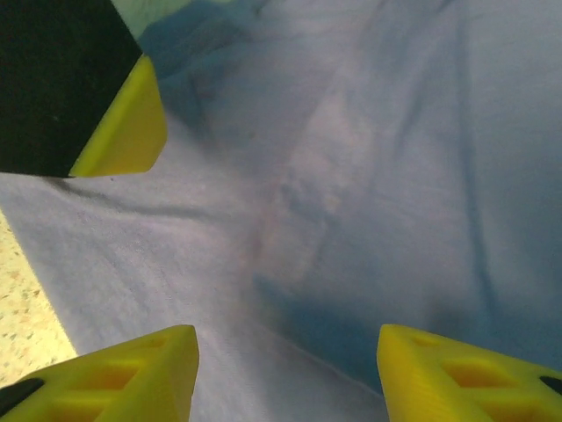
**Question:** Less than 0.08 meters from the camera: is that where pixel (305, 133) is? Format: JSON
**Answer:** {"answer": false}

**Question:** Next, the distance between pixel (157, 61) and pixel (515, 98). Use m. Format: JSON
**Answer:** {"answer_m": 0.173}

**Question:** What's the z-distance of pixel (340, 104) from the camera? Use m. Format: JSON
**Answer:** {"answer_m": 0.163}

